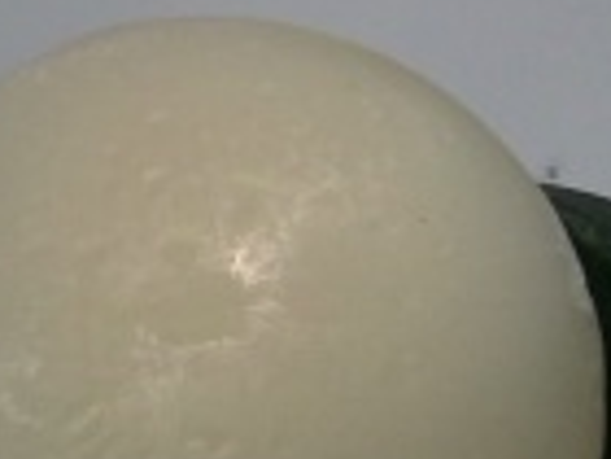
> For this image, determine the depth of the spot at pixel x=543, y=316. In centimeters, please.
8.1 centimeters
> Check whether the distance from the camera to the spot at pixel x=2, y=413 exceeds 3 centimeters.
yes
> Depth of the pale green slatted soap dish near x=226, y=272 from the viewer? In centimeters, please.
There isn't a pale green slatted soap dish in this view.
> Give a pixel on a cream-white ball, and its distance along the optical axis in centimeters.
x=224, y=369, 7.0 centimeters
